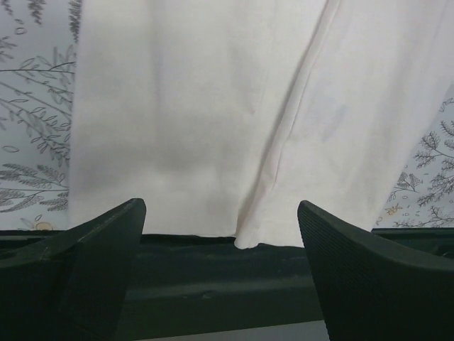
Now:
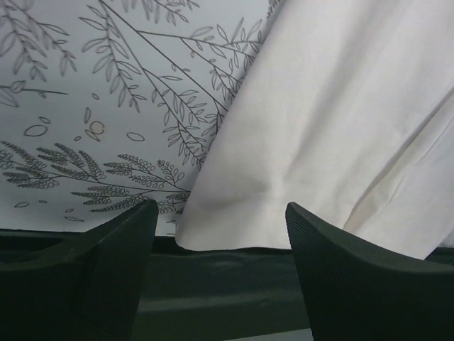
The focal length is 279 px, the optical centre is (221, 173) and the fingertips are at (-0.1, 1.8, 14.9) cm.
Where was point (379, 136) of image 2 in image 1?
[233, 118]
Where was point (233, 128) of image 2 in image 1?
[79, 131]
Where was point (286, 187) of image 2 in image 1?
[163, 176]
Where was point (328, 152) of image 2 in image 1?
[187, 140]
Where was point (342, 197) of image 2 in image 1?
[225, 181]
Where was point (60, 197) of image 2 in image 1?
out of view
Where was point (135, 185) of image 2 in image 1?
[27, 187]
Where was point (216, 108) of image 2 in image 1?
[66, 118]
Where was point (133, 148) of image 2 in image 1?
[12, 157]
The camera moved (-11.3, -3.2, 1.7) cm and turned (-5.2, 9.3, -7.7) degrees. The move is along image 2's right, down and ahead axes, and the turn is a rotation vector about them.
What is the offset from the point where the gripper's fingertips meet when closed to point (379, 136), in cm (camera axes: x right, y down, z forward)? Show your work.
Same point in image 1: (233, 118)
Lens distortion: small
Without the rotation = (233, 118) rotated by (5.2, -9.3, 7.7) degrees = (197, 90)
Parallax in x = 197 - 379 = -182 px
Pixels from centre = 197 - 221 = -24 px
Depth = (focal length * move right - pixels from centre * move ahead) / parallax = (279 * (-11.3) - (-24) * 1.7) / (-182) = (-3152.7 - (-40.8)) / (-182) = -3111.9 / (-182) = 17.1 cm
Right of the camera = (x - centre x) * depth / focal length = (379 - 221) * 17.1 / 279 = 9.7 cm
Down from the camera = (y - centre y) * depth / focal length = (136 - 173) * 17.1 / 279 = -2.3 cm
Offset = (right, down, depth) - fingertips = (9.7, -2.3, 17.1) - (-0.1, 1.8, 14.9) = (9.8, -4.1, 2.2) cm
Between the fingers? no
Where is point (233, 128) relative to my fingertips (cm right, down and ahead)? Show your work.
Same point in image 1: (79, 131)
Lens distortion: small
Without the rotation = (79, 131) rotated by (5.2, -9.3, 7.7) degrees = (22, 74)
Parallax in x = 22 - 233 = -211 px
Pixels from centre = 22 - 221 = -199 px
Depth = (focal length * move right - pixels from centre * move ahead) / parallax = (279 * (-11.3) - (-199) * 1.7) / (-211) = (-3152.7 - (-338.3)) / (-211) = -2814.4 / (-211) = 13.3 cm
Right of the camera = (x - centre x) * depth / focal length = (233 - 221) * 13.3 / 279 = 0.6 cm
Down from the camera = (y - centre y) * depth / focal length = (128 - 173) * 13.3 / 279 = -2.1 cm
Offset = (right, down, depth) - fingertips = (0.6, -2.1, 13.3) - (-0.1, 1.8, 14.9) = (0.7, -3.9, -1.6) cm
Between the fingers? no
